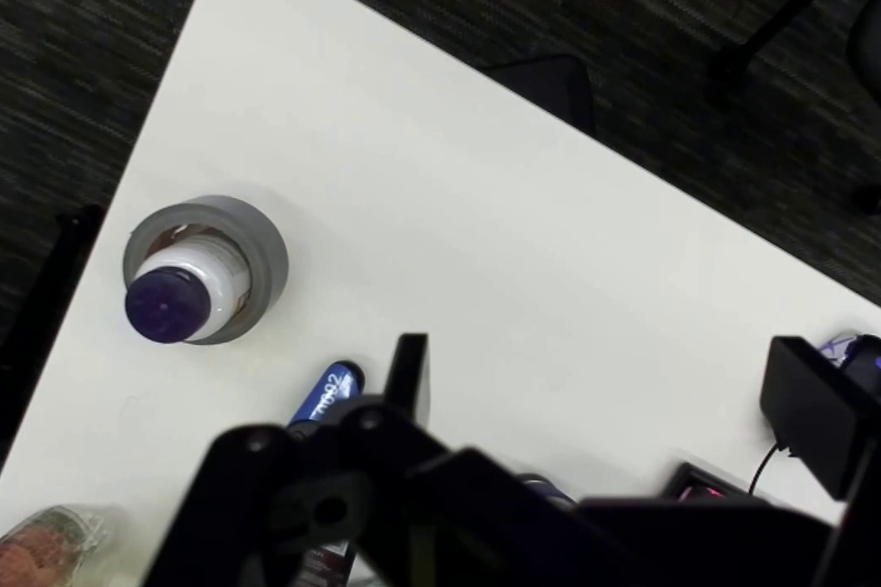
To push the grey masking tape off the farther of the photo's left and right edges, which side of it do I poke, right or left?
A) right B) left
-> B
If this photo were printed as a transparency, would the grey masking tape appear on the left or right when viewed face-up?
A) right B) left
-> B
If the image centre were the origin and the x-axis pointed left, would the bottle at pixel (x=189, y=288)'s x value be negative or positive?
A) positive B) negative
-> A
